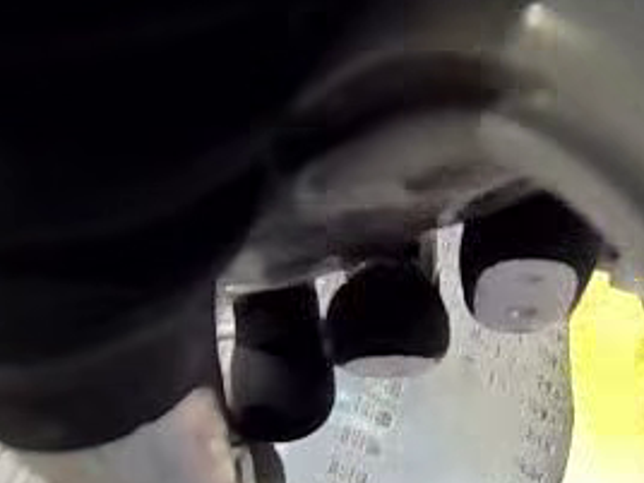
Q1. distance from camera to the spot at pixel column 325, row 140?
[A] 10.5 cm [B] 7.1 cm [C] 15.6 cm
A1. [B]

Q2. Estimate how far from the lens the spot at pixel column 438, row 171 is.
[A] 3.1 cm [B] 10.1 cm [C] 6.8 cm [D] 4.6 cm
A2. [C]

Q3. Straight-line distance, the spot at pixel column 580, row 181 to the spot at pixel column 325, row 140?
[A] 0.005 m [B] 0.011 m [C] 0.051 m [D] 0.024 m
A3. [D]

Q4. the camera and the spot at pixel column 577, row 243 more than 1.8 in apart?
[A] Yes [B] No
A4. [A]

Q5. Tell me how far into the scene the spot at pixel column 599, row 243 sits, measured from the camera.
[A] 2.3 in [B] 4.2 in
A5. [B]

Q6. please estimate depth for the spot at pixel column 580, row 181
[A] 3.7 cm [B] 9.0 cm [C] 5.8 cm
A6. [C]

